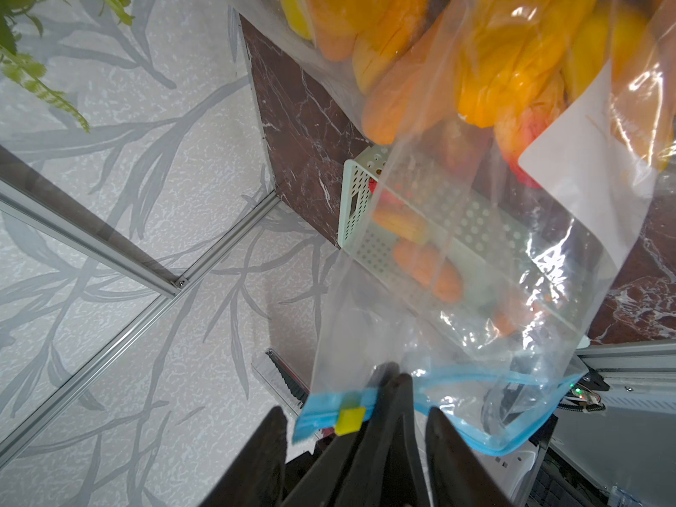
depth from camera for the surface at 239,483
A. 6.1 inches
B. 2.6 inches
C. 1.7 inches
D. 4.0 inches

B

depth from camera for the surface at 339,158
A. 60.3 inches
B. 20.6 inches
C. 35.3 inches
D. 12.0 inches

B

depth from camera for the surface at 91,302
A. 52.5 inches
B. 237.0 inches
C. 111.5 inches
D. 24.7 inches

D

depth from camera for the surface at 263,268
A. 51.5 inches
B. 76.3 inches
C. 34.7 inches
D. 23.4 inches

C

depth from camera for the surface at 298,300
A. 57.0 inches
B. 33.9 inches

B

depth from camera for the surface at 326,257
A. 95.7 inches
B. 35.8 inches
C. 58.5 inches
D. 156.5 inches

B

